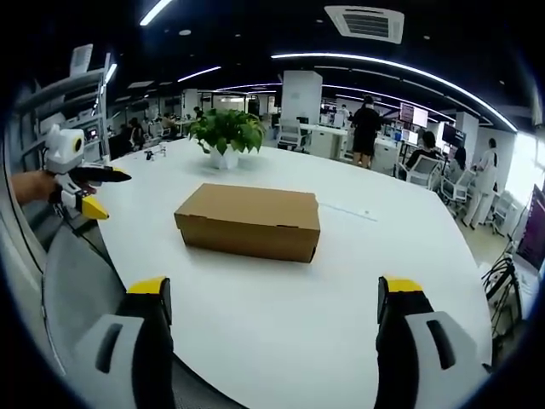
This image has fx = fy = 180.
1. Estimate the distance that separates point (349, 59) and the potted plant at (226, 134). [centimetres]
491.7cm
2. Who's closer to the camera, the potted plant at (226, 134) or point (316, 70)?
the potted plant at (226, 134)
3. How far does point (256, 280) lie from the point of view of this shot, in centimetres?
31.5cm
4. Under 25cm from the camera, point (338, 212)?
no
